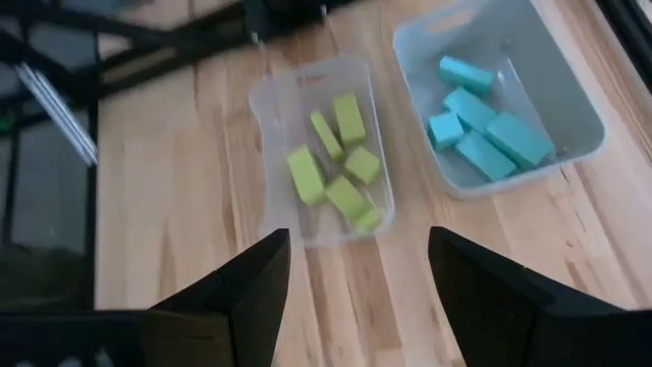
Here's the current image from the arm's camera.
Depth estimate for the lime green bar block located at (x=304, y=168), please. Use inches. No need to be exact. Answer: The camera is 15 inches from the lime green bar block located at (x=304, y=168).
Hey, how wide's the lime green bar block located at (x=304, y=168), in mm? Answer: Just about 35 millimetres.
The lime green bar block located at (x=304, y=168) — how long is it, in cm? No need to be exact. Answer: It's about 7 centimetres long.
